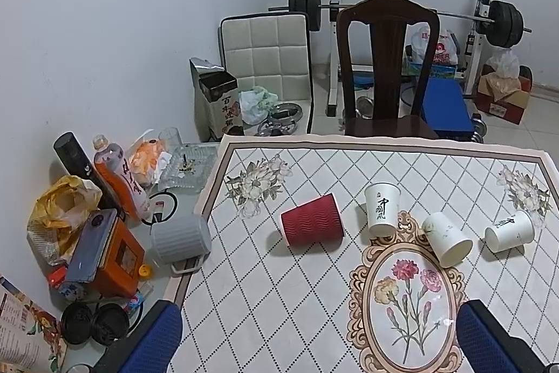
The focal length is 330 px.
Q1. If I poke the right side of the red ribbed cup, as seen in the image, does it move closer to the grey mug?
A1. Yes.

Q2. Suppose the image is rotated so its left edge becomes the top edge. Would the grey mug be below or above the red ribbed cup?
A2. Above.

